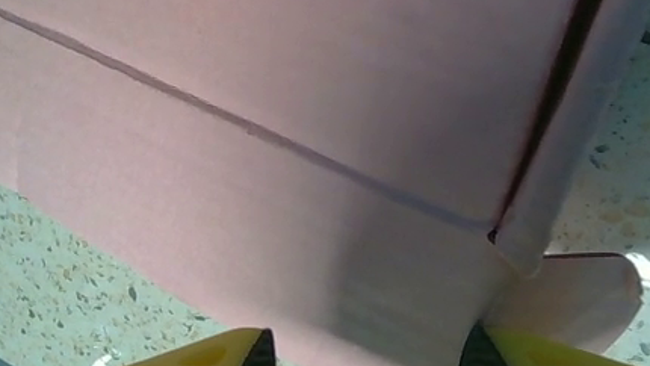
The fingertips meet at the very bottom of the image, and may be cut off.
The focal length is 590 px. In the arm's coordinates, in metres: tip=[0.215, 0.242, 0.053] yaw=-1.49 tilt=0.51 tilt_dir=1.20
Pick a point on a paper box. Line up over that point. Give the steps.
Paper box: at (304, 71)
Spot straight below the gripper: (373, 357)
Gap right in the image ~ -0.012 m
Gap up in the image ~ 0.044 m
Image right, in the arm's axes = (cos(yaw), sin(yaw)) = (cos(-1.49), sin(-1.49)) = (0.081, -0.997)
Image up, in the arm's axes = (-sin(yaw), cos(yaw)) = (0.997, 0.081)
Move = gap right * image right + gap up * image up = -0.012 * (0.081, -0.997) + 0.044 * (0.997, 0.081) = (0.043, 0.016) m
Goal = tip + move = (0.215, 0.242) + (0.043, 0.016) = (0.258, 0.258) m
Distance to move = sqrt(0.043**2 + 0.016**2) = 0.046 m
Lined up already (within 0.02 m)? 0.046 >= 0.02, so no
